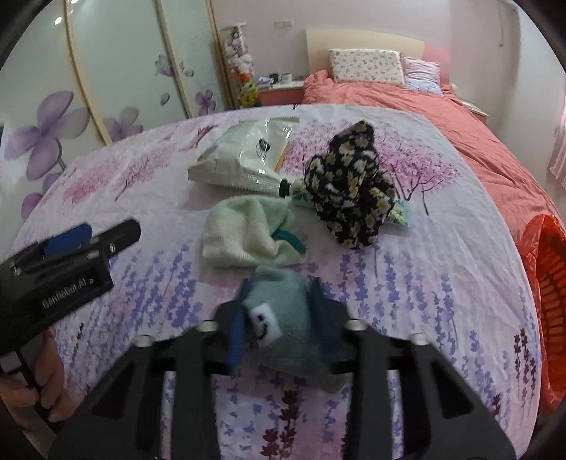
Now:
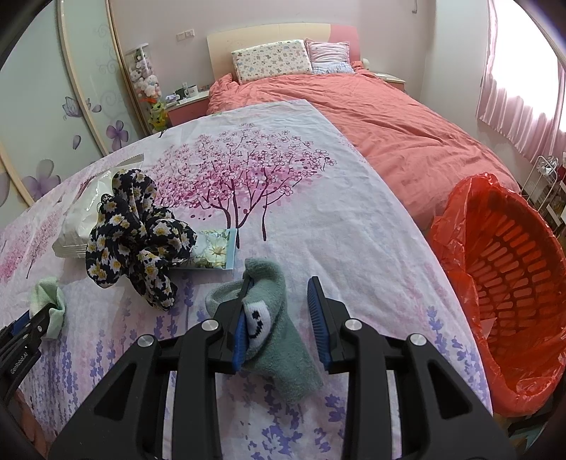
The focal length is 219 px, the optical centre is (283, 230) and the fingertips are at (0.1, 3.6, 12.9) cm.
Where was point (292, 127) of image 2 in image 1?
[423, 137]
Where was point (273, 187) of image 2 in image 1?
[424, 179]
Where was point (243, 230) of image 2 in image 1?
[411, 203]
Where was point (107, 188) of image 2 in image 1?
[261, 133]
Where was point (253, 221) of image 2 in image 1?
[416, 199]
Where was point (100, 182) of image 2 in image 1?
[255, 127]
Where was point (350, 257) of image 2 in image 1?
[480, 241]
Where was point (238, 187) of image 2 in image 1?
[398, 172]
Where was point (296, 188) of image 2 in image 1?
[441, 185]
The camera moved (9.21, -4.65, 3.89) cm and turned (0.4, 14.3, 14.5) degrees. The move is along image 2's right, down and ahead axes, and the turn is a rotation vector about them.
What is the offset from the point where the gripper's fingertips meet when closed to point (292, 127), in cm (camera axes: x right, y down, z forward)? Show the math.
In image 1: (423, 137)
Lens distortion: too large to triangulate
Estimated depth: about 26.9 cm
Right of the camera: about 1.3 cm
Down from the camera: about -13.7 cm
Offset = (right, down, depth) - fingertips = (1.3, -13.7, 26.9) - (0.1, 3.6, 12.9) = (1.2, -17.3, 14.0) cm
Would the fingertips close on that exact spot? no
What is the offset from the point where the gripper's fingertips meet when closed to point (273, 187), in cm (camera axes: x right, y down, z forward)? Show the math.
In image 1: (424, 179)
Lens distortion: too large to triangulate
Estimated depth: about 19.0 cm
Right of the camera = (x - centre x) * depth / focal length = (273 - 283) * 19.0 / 219 = -0.9 cm
Down from the camera = (y - centre y) * depth / focal length = (187 - 230) * 19.0 / 219 = -3.7 cm
Offset = (right, down, depth) - fingertips = (-0.9, -3.7, 19.0) - (0.1, 3.6, 12.9) = (-1.0, -7.3, 6.1) cm
Would the fingertips close on that exact spot? no
